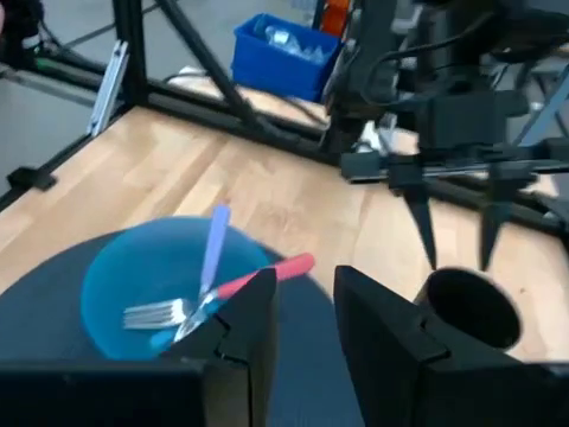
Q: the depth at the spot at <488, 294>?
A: About 0.327 m.
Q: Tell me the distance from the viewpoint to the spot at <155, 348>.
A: About 0.358 m.
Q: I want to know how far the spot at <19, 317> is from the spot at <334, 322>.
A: About 0.316 m.
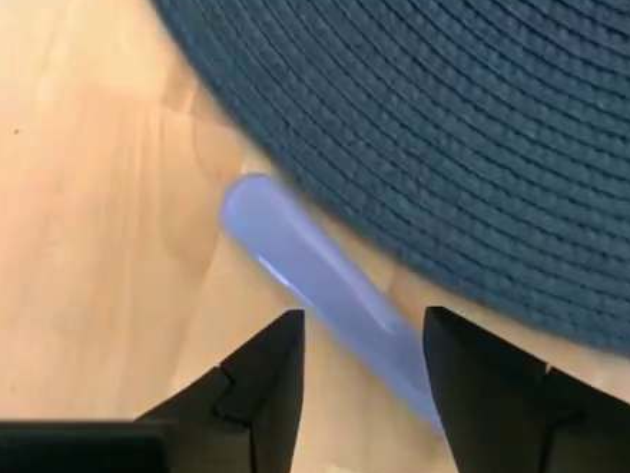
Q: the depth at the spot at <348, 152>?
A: About 0.117 m.
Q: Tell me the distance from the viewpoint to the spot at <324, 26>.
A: About 0.118 m.
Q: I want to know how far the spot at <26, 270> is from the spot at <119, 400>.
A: About 0.044 m.
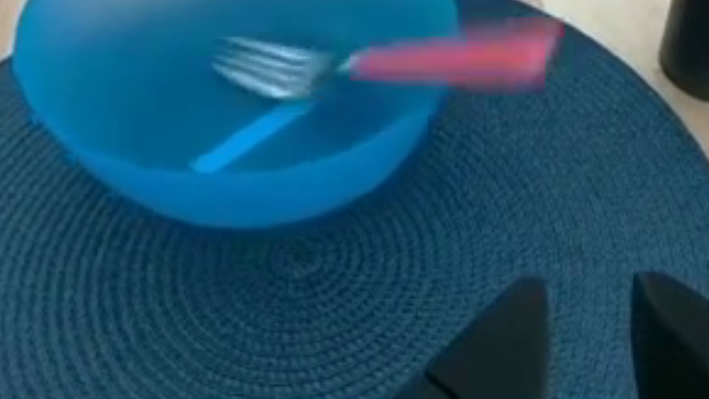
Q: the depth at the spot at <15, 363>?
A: About 0.321 m.
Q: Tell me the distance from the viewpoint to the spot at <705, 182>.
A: About 0.344 m.
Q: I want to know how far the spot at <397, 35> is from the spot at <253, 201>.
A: About 0.114 m.
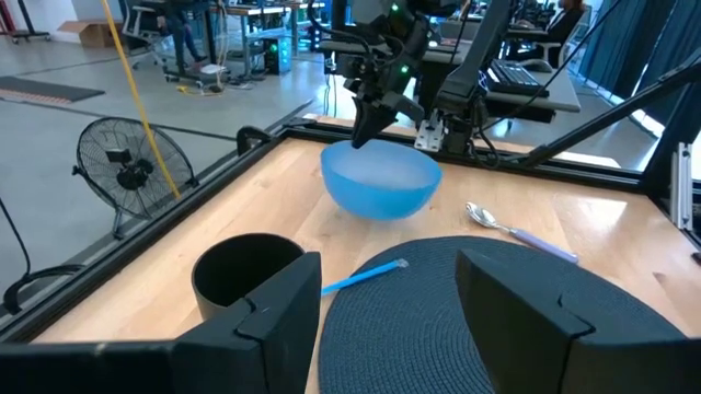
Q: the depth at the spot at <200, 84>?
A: About 4.245 m.
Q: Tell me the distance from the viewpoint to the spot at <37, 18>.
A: About 5.452 m.
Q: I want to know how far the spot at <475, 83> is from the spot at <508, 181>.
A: About 0.192 m.
